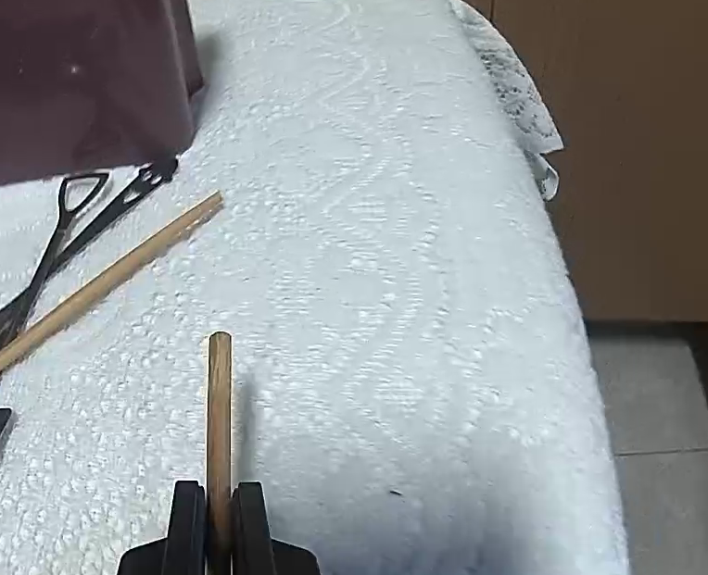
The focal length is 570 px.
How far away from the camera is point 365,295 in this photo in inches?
7.51

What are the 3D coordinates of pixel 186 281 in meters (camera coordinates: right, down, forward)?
(-0.058, -0.002, 0.193)

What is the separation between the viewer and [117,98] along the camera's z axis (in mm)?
208

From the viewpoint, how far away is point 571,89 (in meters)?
0.450

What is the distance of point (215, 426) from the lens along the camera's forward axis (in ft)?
0.445

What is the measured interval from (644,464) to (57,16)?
0.808 metres

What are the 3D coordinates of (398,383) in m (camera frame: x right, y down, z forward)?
(0.014, 0.028, 0.170)

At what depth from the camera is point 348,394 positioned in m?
0.167

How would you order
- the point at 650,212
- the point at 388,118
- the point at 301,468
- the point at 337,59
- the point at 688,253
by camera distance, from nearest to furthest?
the point at 301,468
the point at 388,118
the point at 337,59
the point at 650,212
the point at 688,253

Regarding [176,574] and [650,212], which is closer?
[176,574]

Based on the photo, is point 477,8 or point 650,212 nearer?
point 477,8

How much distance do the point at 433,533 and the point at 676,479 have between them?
0.725 metres

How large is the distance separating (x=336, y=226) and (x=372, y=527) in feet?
0.362

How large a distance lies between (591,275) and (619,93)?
0.248 metres

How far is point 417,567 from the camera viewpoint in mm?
136

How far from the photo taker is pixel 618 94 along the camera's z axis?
1.475 feet

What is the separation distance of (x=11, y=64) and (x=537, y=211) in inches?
8.52

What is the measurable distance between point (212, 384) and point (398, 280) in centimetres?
7.9

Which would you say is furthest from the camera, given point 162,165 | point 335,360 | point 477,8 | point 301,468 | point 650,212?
point 650,212

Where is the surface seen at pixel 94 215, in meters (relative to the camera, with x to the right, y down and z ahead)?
(-0.105, -0.032, 0.217)

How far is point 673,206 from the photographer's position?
54.8 centimetres

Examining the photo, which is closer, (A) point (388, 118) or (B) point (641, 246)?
(A) point (388, 118)

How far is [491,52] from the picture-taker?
386 mm
